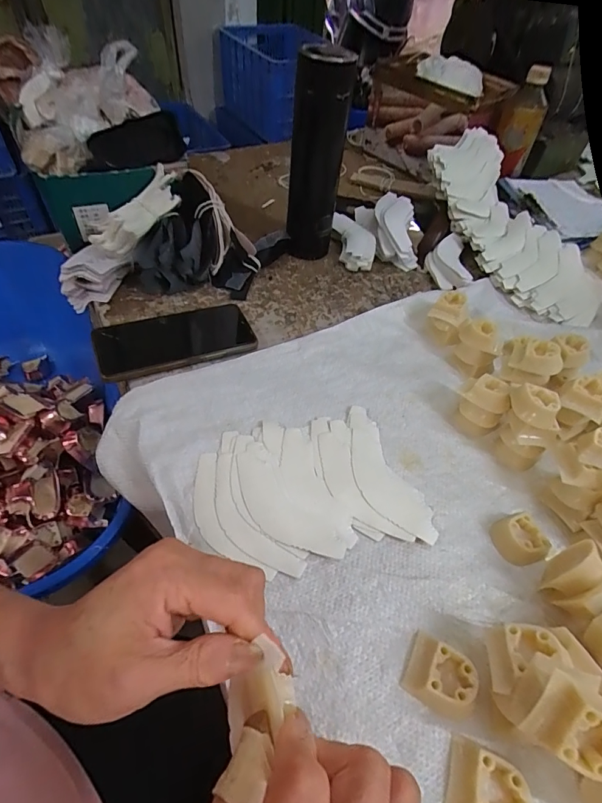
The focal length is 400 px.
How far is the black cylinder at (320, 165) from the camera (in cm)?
51.3
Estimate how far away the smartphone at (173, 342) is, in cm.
43.8
